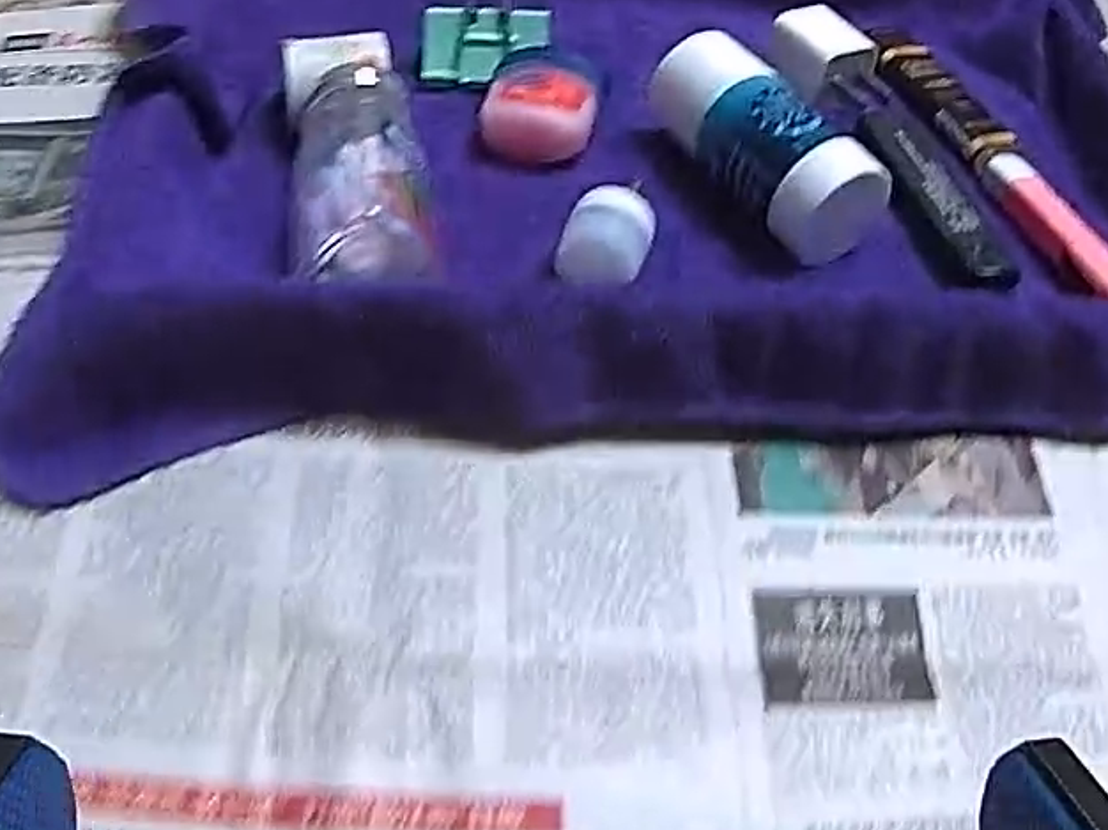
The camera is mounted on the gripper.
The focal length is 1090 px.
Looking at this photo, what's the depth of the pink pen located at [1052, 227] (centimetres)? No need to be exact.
31 cm.
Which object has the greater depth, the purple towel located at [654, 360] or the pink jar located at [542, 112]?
The pink jar.
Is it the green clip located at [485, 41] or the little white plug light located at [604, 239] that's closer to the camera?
The little white plug light.
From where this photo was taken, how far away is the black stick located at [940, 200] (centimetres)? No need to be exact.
32 cm.
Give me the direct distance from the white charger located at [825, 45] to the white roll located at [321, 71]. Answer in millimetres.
166 mm.
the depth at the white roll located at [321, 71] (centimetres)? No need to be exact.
31 cm.
